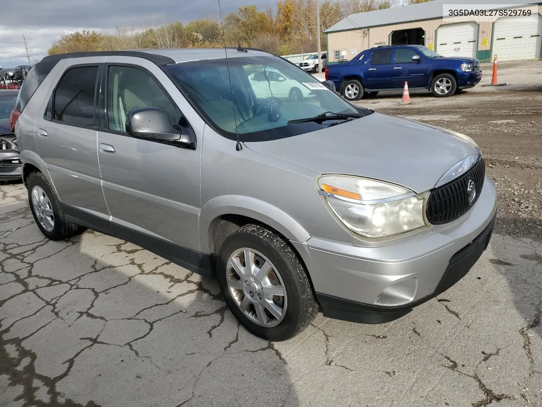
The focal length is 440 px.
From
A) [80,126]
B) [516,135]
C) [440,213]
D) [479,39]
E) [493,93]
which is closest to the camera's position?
[440,213]

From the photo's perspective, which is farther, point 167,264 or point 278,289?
point 167,264

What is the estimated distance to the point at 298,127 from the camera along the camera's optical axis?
2967mm

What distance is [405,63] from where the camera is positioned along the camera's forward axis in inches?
569

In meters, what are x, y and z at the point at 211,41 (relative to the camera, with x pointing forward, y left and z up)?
(24.28, 3.33, 9.00)

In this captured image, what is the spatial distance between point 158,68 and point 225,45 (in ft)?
1.80

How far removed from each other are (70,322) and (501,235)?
378 centimetres

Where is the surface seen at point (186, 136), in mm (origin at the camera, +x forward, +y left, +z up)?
(2895, 560, 442)

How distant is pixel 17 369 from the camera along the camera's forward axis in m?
2.80

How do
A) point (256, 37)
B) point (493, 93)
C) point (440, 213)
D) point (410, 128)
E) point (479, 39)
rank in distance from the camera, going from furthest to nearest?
1. point (256, 37)
2. point (479, 39)
3. point (493, 93)
4. point (410, 128)
5. point (440, 213)

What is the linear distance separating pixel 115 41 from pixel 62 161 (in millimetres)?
38640

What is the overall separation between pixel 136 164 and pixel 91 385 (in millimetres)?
1526

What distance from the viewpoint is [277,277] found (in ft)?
8.61

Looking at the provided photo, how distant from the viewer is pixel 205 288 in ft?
11.8

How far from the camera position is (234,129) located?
2.89 m

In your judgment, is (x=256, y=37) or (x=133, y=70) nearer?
(x=133, y=70)

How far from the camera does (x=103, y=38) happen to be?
43.6 meters

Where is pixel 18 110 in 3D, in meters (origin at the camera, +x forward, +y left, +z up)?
(4.89, 2.83, 1.05)

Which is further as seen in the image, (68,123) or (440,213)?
(68,123)

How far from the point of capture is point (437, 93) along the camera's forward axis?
1438cm

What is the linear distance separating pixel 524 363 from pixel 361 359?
0.90 metres

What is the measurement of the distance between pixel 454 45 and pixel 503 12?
3.48 meters

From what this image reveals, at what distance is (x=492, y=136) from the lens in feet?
25.9
